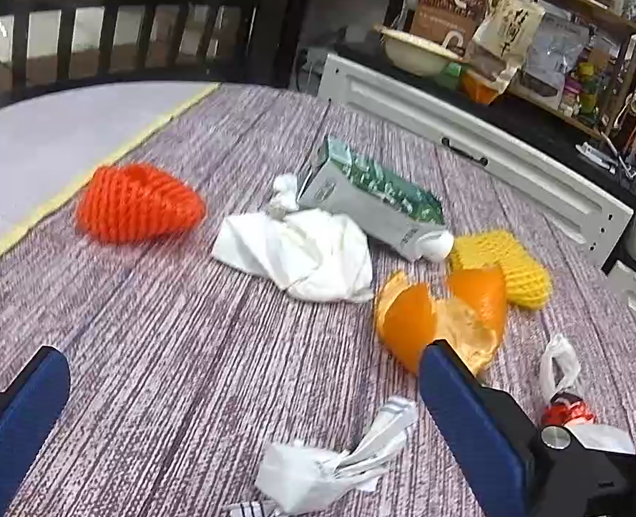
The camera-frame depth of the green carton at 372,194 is 32 cm.
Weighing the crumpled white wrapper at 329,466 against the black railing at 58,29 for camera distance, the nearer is the crumpled white wrapper.
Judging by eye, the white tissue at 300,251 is 30 cm from the camera.
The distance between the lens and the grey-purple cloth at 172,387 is 21 cm.
